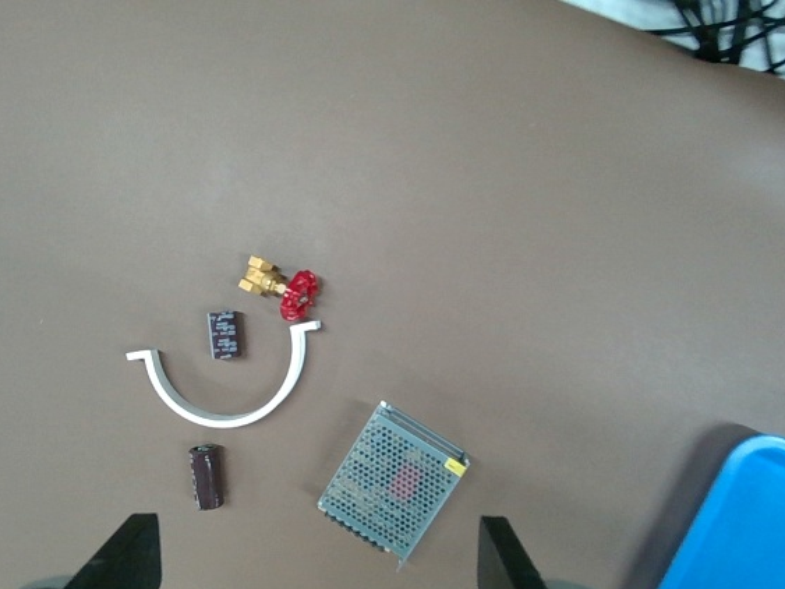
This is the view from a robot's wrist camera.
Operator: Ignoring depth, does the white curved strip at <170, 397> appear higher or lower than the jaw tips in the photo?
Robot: higher
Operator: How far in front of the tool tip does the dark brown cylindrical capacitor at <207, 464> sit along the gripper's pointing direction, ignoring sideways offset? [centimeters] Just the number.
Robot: 37.7
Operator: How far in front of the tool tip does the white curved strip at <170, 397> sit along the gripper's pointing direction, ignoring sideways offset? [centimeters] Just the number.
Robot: 38.3
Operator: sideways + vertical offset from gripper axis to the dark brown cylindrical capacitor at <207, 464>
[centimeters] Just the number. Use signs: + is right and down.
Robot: (-13.9, 9.6)
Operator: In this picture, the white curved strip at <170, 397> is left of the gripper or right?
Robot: left
